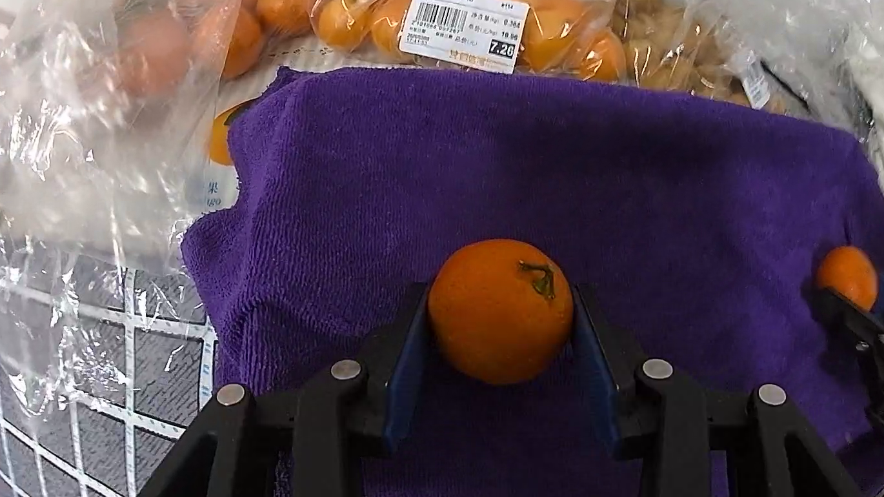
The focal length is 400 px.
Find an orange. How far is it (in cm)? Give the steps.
Pixel: (498, 299)
Edges: (428, 312), (572, 312)
Apparent span = 572 - 428 = 144 px
Real span ≈ 3.9 cm
Distance = focal length * real span / apparent span = 400 * 3.9 / 144 = 10.8 cm
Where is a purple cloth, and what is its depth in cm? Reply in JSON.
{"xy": [699, 215], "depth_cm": 16.9}
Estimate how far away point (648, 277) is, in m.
0.149
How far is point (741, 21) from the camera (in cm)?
19.8
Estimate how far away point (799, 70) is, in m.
0.204
